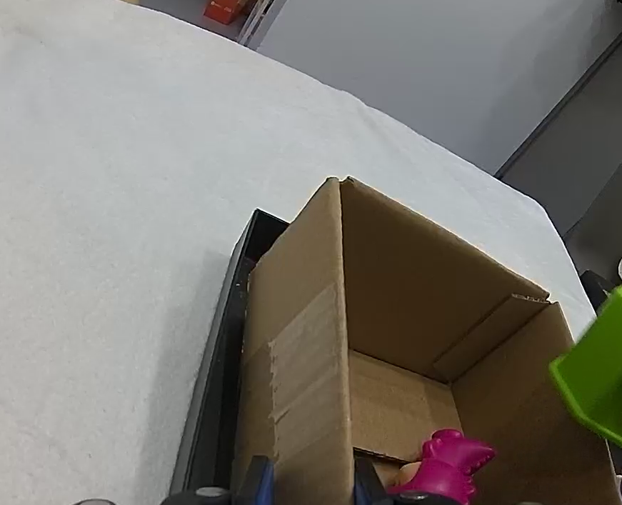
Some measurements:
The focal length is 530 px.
(1) Quick sanity check: the spot at pixel x=208, y=96 more than 0.8 m out from the camera? Write 1 for yes and 0 for no.
Solution: 0
(2) I'd like the distance from the camera to the spot at pixel x=80, y=225.
Solution: around 0.287 m
(3) Estimate how far from the lens the spot at pixel x=387, y=29 is.
Solution: around 1.494 m
(4) So how far away from us is the spot at pixel x=370, y=390 in this picture?
Solution: around 0.284 m
(5) How far away from the viewer does the spot at pixel x=280, y=479 sit?
Solution: around 0.146 m
(6) How much is the distance from the spot at pixel x=80, y=225 to the spot at pixel x=208, y=96?
Solution: around 0.240 m
